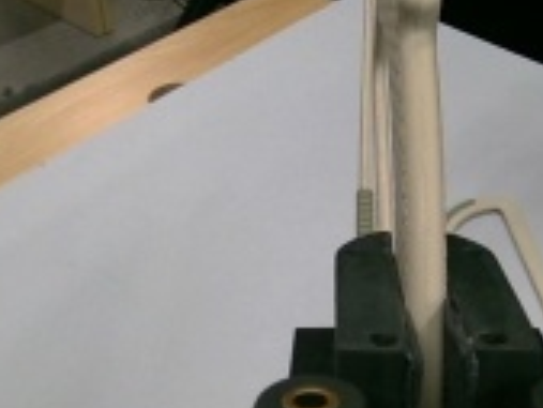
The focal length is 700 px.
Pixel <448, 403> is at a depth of 82 mm.
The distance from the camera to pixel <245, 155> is 537 mm.
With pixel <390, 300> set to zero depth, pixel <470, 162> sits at 449 mm.
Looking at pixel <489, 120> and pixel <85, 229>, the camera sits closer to pixel <85, 229>.
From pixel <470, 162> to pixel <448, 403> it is 477 mm.
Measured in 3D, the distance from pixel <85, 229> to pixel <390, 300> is 414 mm.
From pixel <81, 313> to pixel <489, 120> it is 360 mm.
